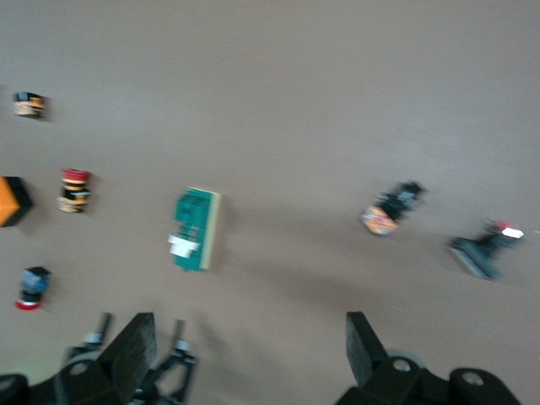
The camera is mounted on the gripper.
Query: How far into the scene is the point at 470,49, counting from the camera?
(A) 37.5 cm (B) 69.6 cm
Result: A
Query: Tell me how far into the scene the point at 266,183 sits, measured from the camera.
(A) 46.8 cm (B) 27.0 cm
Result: A
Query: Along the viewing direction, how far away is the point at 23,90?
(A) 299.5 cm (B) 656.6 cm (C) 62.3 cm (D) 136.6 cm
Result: C
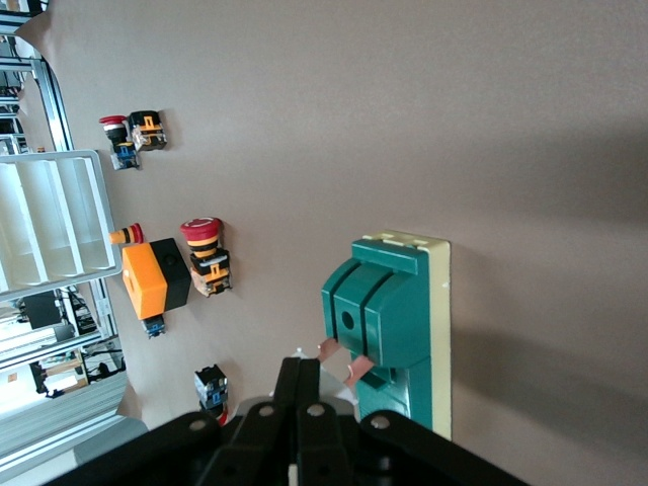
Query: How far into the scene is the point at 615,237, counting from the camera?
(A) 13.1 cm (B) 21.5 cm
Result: A
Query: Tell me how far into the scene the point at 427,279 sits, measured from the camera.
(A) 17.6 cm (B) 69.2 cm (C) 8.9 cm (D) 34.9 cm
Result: A
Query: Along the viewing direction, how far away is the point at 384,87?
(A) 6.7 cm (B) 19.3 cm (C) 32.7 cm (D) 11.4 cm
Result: B
